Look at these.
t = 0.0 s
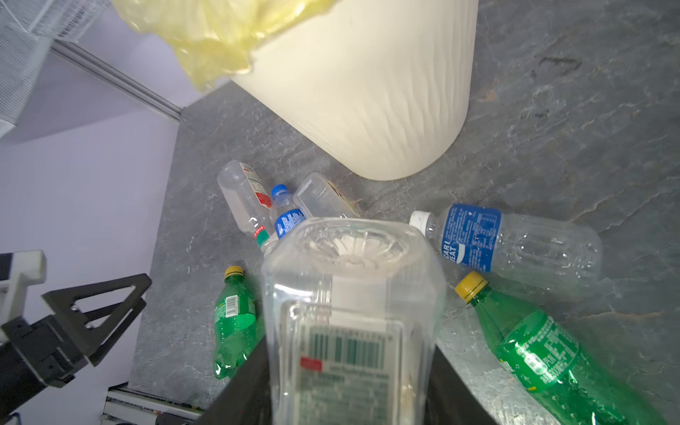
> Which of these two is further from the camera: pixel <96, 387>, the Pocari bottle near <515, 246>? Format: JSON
{"estimate": "pixel <96, 387>"}
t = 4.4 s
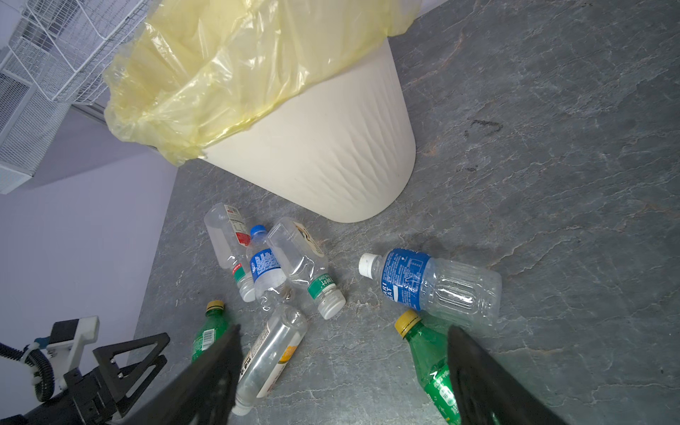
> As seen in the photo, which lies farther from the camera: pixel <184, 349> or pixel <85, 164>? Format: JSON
{"estimate": "pixel <85, 164>"}
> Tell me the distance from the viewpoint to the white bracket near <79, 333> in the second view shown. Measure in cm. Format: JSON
{"estimate_cm": 34.5}
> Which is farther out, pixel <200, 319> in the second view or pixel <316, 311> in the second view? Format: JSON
{"estimate": "pixel <200, 319> in the second view"}
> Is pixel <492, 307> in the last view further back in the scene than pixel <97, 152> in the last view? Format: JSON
{"estimate": false}
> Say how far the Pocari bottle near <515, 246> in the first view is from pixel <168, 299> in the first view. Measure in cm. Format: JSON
{"estimate_cm": 66.7}
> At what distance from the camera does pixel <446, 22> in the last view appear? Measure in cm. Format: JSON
{"estimate_cm": 45.2}
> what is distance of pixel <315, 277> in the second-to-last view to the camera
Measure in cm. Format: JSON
{"estimate_cm": 6.4}
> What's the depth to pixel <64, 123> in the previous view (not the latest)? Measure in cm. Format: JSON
{"estimate_cm": 57.0}
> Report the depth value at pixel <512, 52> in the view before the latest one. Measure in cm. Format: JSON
{"estimate_cm": 32.8}
